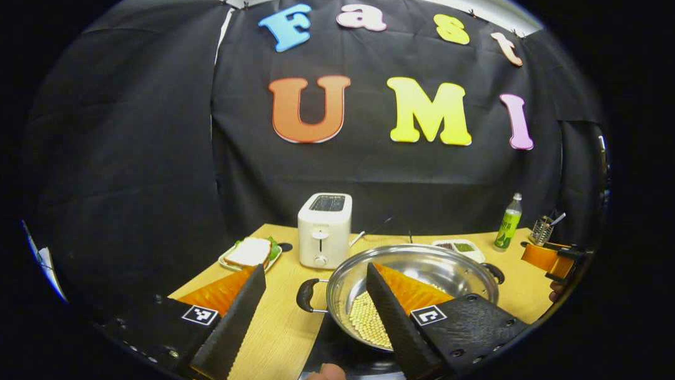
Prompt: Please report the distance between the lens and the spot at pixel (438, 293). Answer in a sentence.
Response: That's 9.3 cm.

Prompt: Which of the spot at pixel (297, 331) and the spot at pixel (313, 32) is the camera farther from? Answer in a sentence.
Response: The spot at pixel (313, 32) is deeper.

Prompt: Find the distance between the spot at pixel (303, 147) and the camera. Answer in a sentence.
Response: I'd estimate 69.3 cm.

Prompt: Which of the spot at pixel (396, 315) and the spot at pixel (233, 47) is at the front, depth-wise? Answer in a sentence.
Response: The spot at pixel (396, 315) is closer to the camera.

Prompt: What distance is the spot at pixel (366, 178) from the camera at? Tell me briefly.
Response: Depth: 70.6 cm.

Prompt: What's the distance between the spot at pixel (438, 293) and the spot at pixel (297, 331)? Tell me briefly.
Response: About 27.0 cm.

